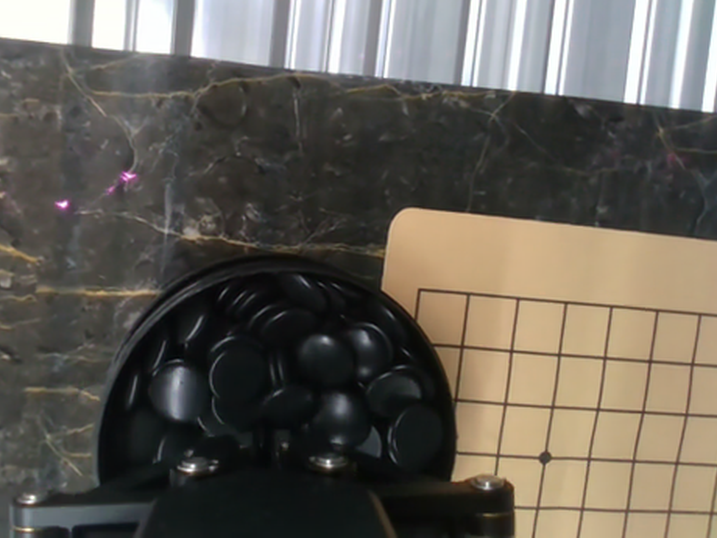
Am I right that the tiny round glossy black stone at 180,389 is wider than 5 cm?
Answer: No
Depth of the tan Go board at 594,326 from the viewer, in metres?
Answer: 0.319
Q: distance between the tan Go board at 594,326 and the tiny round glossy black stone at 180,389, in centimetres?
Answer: 19.1
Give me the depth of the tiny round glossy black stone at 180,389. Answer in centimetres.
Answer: 25.1
